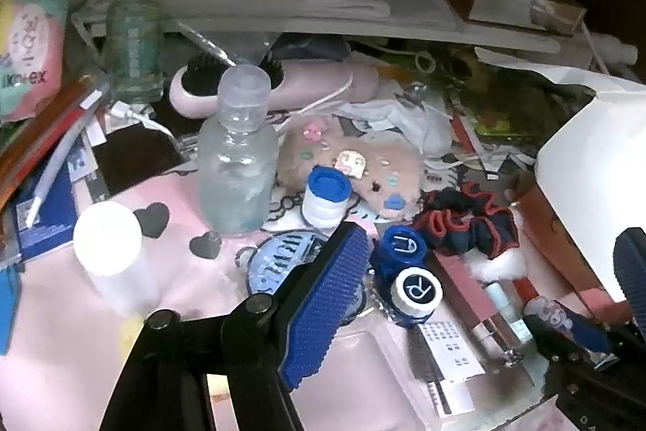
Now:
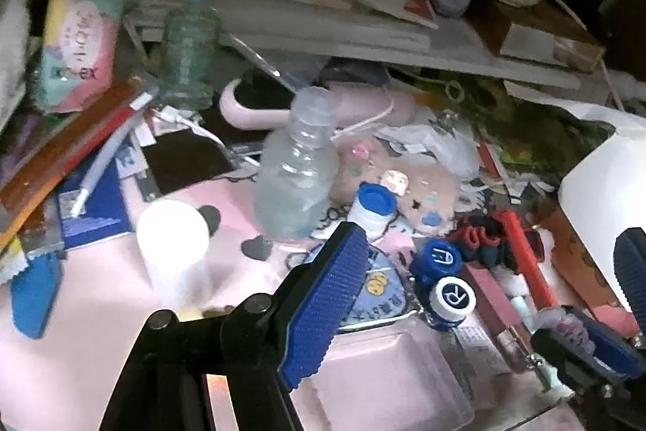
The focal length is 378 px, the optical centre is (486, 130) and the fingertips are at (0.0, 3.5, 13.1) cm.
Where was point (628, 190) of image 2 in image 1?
[611, 159]
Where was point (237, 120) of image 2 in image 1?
[186, 109]
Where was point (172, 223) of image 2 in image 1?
[106, 227]
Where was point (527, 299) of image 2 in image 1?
[505, 286]
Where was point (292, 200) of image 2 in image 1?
[232, 191]
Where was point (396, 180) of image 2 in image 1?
[352, 162]
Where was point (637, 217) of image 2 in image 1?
[622, 192]
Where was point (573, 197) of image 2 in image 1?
[550, 170]
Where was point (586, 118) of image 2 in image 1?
[562, 82]
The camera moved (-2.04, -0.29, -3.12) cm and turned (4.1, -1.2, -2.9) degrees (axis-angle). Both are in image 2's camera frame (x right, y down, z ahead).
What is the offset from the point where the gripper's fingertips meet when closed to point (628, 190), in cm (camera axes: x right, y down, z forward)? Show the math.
Same point in image 1: (611, 159)
Lens distortion: small
Corrected for the turn = (611, 159) rotated by (-4.1, 1.2, 2.9) degrees = (619, 193)
Disparity in x = 619 - 628 = -9 px, too small to triangulate
Depth by eye ≈ 26.9 cm
Right of the camera ≈ 10.8 cm
Down from the camera ≈ 4.5 cm
Offset = (right, down, depth) - fingertips = (10.8, 4.5, 26.9) - (0.0, 3.5, 13.1) = (10.8, 1.0, 13.8) cm
Between the fingers? no
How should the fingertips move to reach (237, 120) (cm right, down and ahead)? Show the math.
Same point in image 1: (186, 109)
Lens distortion: too large to triangulate
Depth by eye ≈ 24.9 cm
Right of the camera ≈ -19.4 cm
Down from the camera ≈ -0.8 cm
Offset = (right, down, depth) - fingertips = (-19.4, -0.8, 24.9) - (0.0, 3.5, 13.1) = (-19.4, -4.3, 11.8) cm
Between the fingers? no
